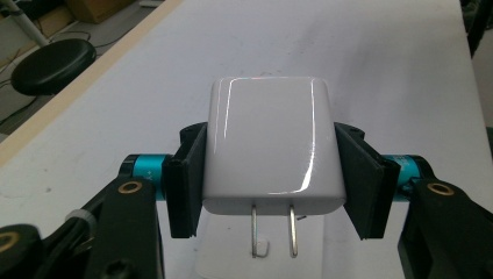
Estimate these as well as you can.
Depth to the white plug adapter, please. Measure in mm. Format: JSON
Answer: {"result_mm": 87}
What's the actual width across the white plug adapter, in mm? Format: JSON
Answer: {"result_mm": 47}
